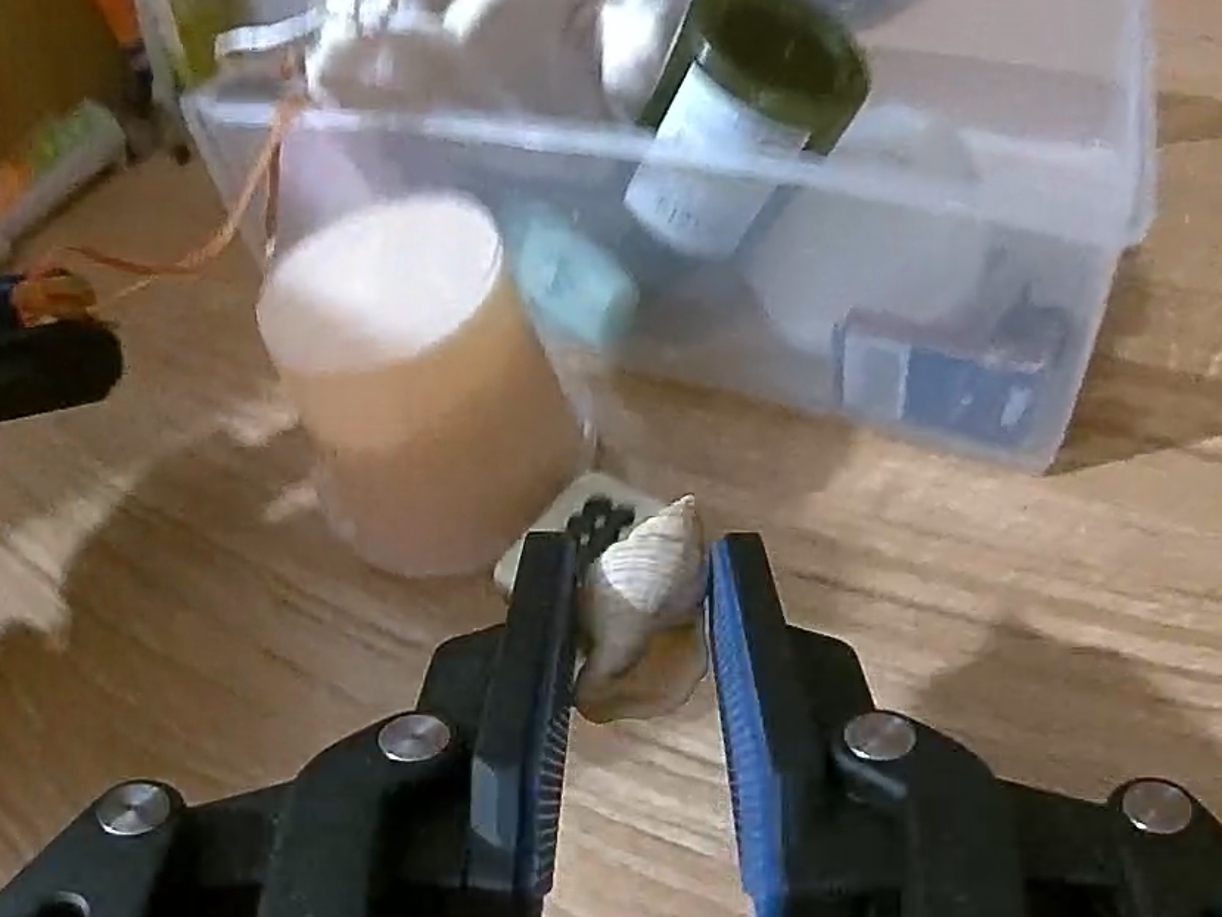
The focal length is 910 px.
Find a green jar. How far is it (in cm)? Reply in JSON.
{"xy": [765, 75], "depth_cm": 17.1}
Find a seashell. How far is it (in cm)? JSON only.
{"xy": [643, 587], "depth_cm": 11.2}
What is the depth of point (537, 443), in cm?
19.3
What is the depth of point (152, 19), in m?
0.416
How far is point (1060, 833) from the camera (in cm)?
6.5
